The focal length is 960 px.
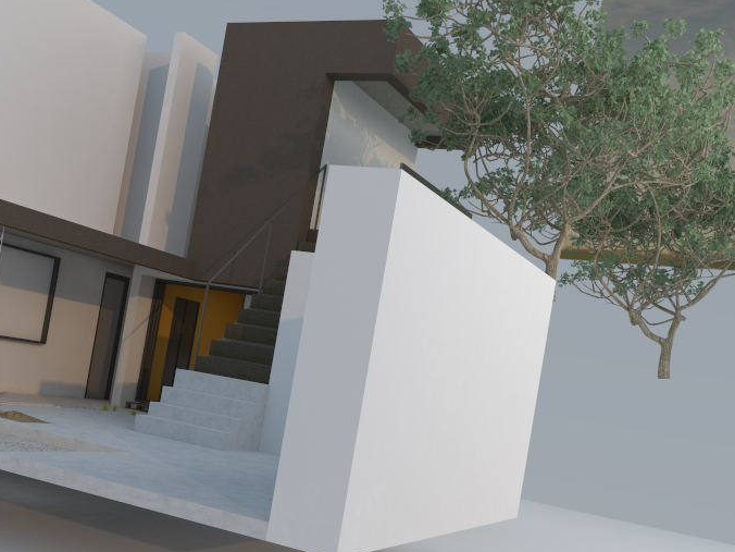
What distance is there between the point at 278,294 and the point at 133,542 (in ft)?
15.7

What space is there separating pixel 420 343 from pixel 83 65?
954 cm

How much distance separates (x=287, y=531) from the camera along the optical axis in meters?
5.74

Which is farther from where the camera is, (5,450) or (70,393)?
(70,393)

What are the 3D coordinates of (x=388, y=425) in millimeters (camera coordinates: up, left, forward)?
(-952, -135, 6101)

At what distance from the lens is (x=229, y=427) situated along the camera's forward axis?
9989mm

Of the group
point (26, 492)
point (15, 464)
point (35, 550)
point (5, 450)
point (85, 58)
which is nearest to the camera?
point (15, 464)

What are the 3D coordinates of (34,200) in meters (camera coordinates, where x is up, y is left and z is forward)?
(1.06, 4.70, 13.40)

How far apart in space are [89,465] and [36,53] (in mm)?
8109

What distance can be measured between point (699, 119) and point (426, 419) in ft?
19.8

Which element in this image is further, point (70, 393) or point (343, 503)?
point (70, 393)

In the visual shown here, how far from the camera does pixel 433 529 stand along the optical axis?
7.13 meters

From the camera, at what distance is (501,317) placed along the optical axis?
8.10 meters

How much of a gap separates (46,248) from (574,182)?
7.39 m

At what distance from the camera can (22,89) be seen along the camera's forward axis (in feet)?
42.7

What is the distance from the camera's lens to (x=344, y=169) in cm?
599

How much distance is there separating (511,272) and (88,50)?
8.62 meters

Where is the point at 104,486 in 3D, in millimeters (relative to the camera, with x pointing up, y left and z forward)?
(-1417, 1777, 6323)

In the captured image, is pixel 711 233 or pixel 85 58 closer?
pixel 85 58

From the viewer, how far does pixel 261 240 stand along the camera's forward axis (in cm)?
1335

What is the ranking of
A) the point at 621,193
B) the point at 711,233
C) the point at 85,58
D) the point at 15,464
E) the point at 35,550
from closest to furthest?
the point at 15,464
the point at 35,550
the point at 85,58
the point at 621,193
the point at 711,233

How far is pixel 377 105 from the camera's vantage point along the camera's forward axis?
15.0 metres

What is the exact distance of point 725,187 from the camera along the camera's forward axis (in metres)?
15.5
